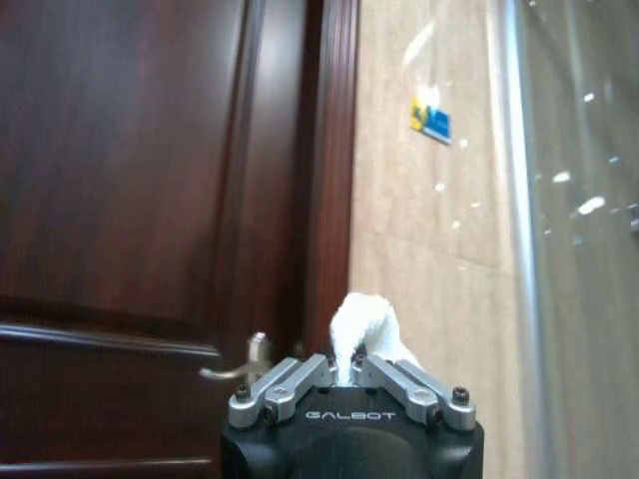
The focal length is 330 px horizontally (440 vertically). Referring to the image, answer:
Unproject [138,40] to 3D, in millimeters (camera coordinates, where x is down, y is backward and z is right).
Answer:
(-278, -587, -344)

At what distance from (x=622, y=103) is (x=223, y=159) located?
1.57m

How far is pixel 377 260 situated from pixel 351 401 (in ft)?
1.67

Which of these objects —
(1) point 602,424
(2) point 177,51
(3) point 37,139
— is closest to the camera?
(3) point 37,139

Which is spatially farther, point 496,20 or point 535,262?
point 496,20

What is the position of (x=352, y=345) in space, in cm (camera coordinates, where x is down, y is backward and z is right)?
(4.2, -17.8, 1.5)

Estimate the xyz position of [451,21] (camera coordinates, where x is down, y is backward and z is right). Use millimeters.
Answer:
(-448, -872, 338)

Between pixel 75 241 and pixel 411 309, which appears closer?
pixel 75 241

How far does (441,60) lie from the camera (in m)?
0.83

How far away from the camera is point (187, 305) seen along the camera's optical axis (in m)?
0.55

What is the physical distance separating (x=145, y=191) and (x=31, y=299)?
194mm

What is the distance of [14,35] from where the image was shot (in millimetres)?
501

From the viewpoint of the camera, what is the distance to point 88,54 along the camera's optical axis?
0.55 meters

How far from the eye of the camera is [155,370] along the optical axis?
1.684 feet

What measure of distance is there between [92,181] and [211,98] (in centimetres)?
23.4

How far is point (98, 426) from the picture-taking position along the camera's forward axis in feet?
1.54

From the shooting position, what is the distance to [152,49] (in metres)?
0.60

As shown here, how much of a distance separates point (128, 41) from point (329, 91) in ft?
1.22

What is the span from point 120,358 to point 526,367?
81.4 centimetres

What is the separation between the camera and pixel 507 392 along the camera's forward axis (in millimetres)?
722

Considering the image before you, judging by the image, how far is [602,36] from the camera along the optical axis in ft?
4.29

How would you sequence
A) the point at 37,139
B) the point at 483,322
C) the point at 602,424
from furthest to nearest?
the point at 602,424
the point at 483,322
the point at 37,139

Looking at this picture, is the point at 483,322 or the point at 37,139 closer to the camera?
the point at 37,139
